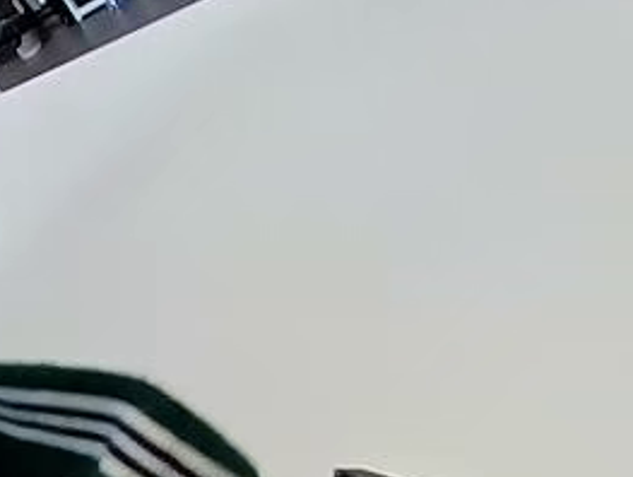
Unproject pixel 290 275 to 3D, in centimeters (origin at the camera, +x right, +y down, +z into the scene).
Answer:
(-0.9, 1.3, 25.3)

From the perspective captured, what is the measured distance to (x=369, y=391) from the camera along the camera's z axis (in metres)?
0.190

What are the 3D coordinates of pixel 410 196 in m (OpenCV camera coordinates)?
(0.030, -0.013, 0.256)

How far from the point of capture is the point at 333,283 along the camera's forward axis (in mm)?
238

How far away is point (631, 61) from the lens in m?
0.257

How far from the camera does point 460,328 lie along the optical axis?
19.5cm

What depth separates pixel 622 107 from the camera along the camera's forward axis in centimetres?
24.1

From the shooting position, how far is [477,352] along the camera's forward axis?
0.605ft

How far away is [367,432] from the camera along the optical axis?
178 millimetres

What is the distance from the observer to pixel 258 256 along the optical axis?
273 mm

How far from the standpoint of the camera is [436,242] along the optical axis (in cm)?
23.0
